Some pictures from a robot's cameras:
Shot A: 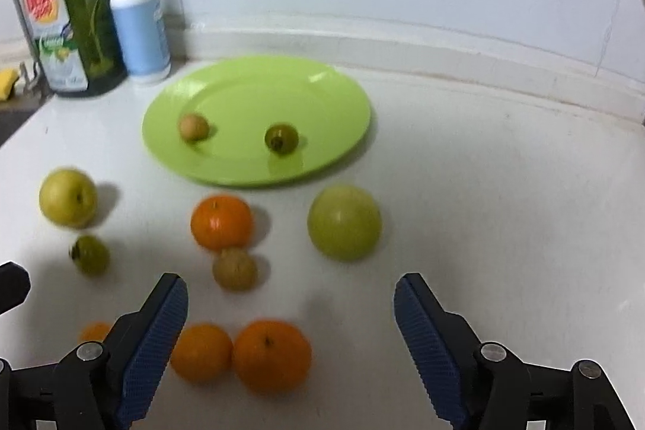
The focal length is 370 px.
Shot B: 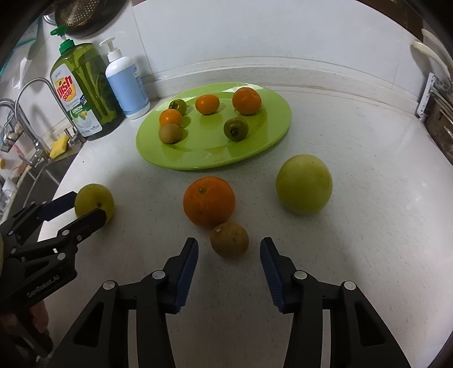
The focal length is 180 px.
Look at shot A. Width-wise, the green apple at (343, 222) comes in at 4.7 cm.
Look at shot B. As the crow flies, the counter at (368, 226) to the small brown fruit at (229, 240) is 13.3 cm.
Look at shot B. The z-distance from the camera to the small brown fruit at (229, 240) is 11.7 cm.
